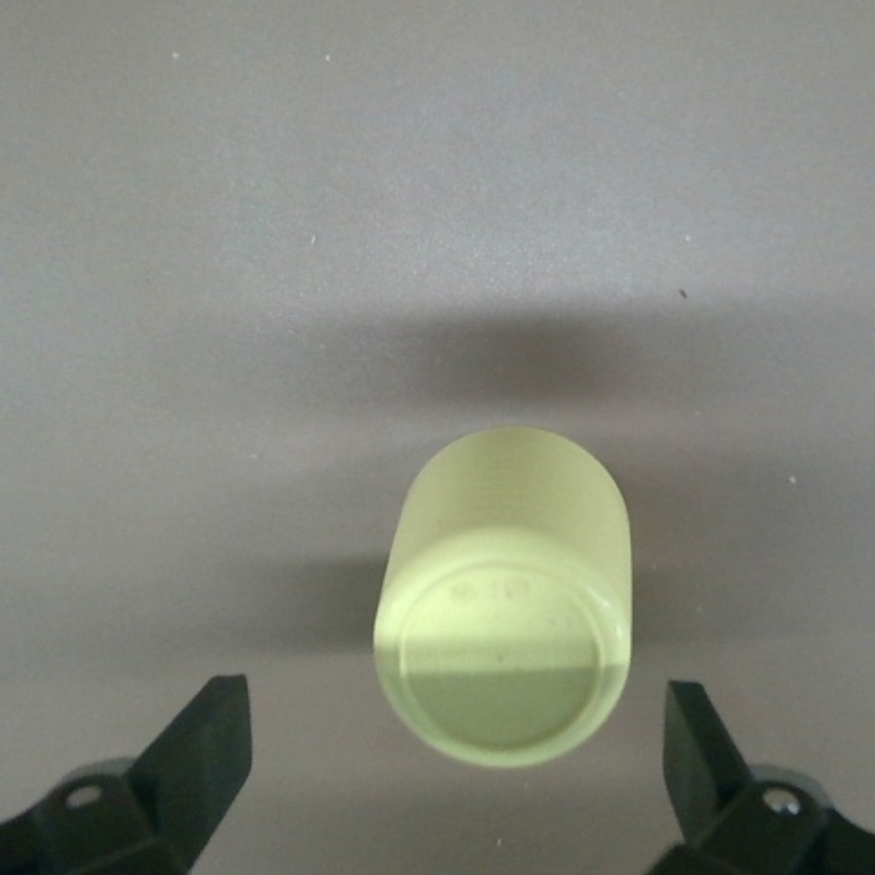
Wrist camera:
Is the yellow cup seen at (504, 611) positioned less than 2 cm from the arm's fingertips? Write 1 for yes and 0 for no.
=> 0
